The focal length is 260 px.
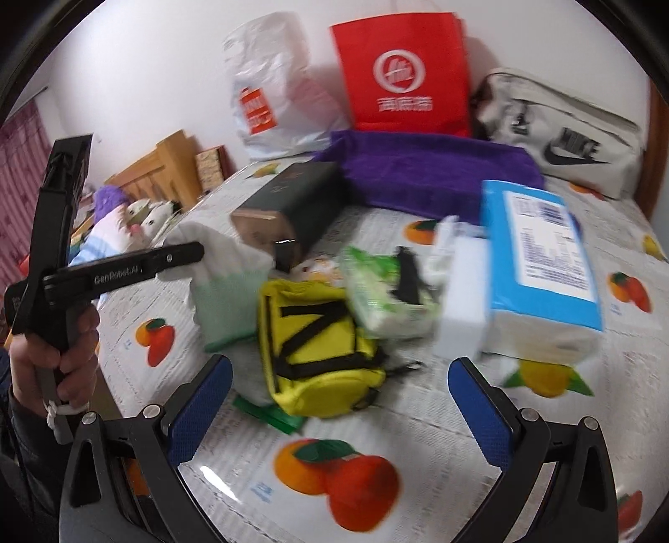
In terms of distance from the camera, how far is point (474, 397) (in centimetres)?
8.0

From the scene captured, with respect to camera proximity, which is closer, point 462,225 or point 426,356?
point 426,356

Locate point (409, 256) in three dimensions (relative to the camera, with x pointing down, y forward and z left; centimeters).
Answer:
(-2.6, 23.3, -6.4)

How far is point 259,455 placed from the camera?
0.472 ft

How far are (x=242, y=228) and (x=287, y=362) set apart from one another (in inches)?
6.77

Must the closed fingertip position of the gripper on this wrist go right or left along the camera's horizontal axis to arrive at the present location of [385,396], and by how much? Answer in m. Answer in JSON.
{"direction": "right", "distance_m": 0.029}

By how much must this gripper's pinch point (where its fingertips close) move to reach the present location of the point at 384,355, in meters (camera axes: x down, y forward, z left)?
(0.015, 0.050, -0.031)

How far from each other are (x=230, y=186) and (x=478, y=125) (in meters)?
0.510

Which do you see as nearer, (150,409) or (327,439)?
(150,409)

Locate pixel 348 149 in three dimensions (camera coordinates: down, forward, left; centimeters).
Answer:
(-24.7, 42.6, -1.5)

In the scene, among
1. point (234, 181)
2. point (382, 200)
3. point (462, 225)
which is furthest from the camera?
point (234, 181)

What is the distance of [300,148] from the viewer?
1.540 ft

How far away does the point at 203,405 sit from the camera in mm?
77

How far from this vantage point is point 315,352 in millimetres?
153

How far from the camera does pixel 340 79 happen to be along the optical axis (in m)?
0.461

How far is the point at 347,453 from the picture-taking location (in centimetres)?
13.8

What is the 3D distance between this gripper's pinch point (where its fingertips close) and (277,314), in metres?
0.057

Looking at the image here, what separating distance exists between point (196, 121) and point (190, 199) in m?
0.317

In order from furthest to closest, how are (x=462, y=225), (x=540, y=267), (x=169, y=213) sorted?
(x=169, y=213)
(x=462, y=225)
(x=540, y=267)

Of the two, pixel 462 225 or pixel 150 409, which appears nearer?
pixel 150 409

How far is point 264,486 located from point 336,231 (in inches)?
10.22

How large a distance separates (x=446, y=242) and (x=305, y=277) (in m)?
0.134

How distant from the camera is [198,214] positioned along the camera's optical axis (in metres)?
0.422

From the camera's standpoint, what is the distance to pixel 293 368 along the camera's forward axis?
0.144 meters

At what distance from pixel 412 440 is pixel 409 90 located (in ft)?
1.602

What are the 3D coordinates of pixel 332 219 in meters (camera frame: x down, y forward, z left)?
(-0.076, 0.299, 0.009)

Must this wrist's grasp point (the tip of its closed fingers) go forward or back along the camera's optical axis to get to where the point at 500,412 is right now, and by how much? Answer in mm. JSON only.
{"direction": "back", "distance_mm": 65}
